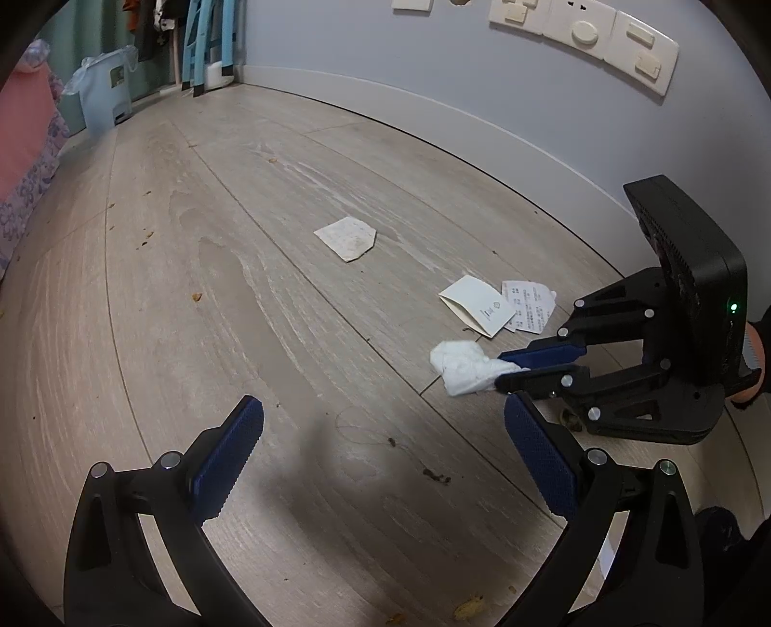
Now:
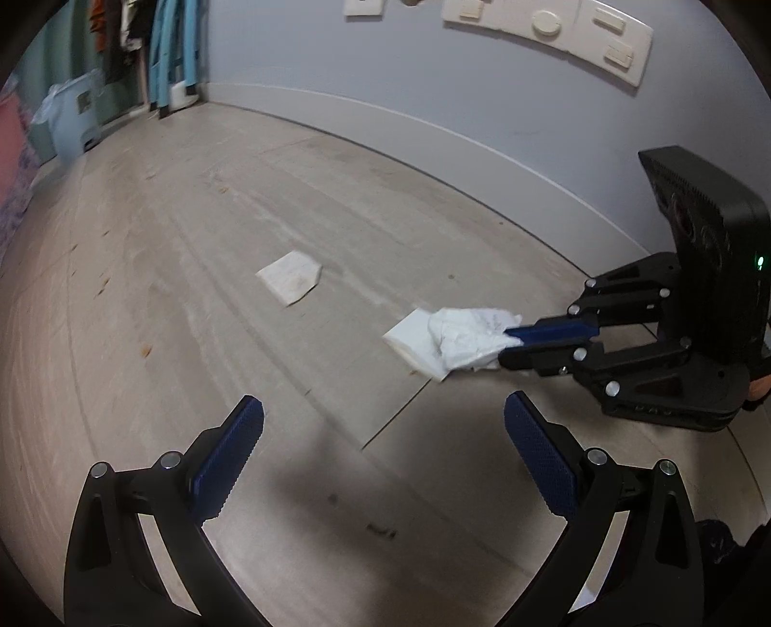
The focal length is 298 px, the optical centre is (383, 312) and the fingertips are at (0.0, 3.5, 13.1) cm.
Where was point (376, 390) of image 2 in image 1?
[432, 342]
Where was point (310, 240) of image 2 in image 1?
[364, 209]
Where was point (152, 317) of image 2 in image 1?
[203, 267]
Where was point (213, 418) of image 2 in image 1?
[270, 361]
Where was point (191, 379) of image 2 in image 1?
[247, 324]
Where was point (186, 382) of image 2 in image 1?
[241, 326]
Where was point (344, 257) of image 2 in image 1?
[397, 226]
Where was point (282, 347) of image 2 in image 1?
[342, 299]
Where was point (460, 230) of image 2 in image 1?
[500, 215]
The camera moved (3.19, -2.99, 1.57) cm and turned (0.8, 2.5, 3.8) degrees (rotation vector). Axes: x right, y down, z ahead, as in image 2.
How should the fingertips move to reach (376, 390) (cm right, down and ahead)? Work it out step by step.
Same point in image 1: (432, 342)
Lens distortion: small
Without the rotation = (432, 342) rotated by (-0.8, -2.5, -3.8) degrees = (421, 343)
Parallax in y = 343 - 390 = -47 px
Pixels from centre = 343 - 312 = 31 px
Depth = (focal length × move down - pixels from centre × move ahead) / parallax = (298 × (-2.99) - 31 × 1.57) / (-47) = (-891.02 - 48.67) / (-47) = -939.69 / (-47) = 20.0 cm
Right of the camera ≈ -0.5 cm
Down from the camera ≈ 5.4 cm
From the fingertips = (right, down, depth) - fingertips = (-0.5, 5.4, 20.0) - (0.0, 3.5, 13.1) = (-0.5, 1.9, 6.9) cm
Would the fingertips close on that exact spot? no
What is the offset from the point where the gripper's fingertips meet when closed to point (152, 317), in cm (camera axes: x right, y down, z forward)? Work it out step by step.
Same point in image 1: (203, 267)
Lens distortion: too large to triangulate
Depth ≈ 20.0 cm
Right of the camera ≈ -20.0 cm
Down from the camera ≈ 0.4 cm
From the fingertips = (right, down, depth) - fingertips = (-20.0, 0.4, 20.0) - (0.0, 3.5, 13.1) = (-20.0, -3.1, 6.9) cm
Would the fingertips close on that exact spot? no
